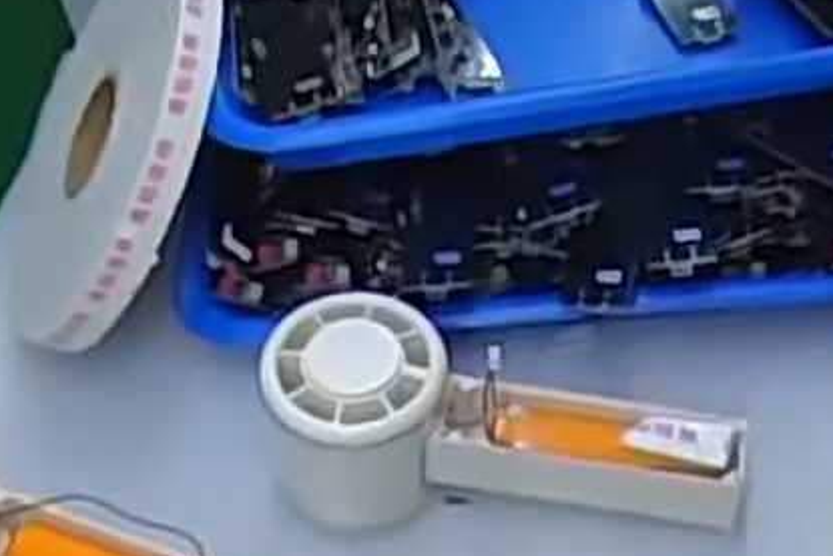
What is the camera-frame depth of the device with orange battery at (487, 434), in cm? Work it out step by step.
Opposite edges: (268, 416), (736, 419)
Actual size parallel to the image plane ≈ 15.0 cm
Apparent size = √((736 - 268)² + (419 - 416)²) = 468 px
Focal length ≈ 1570 px
Depth = focal length × actual size / apparent size = 1570 × 15.0 / 468 = 50.3 cm
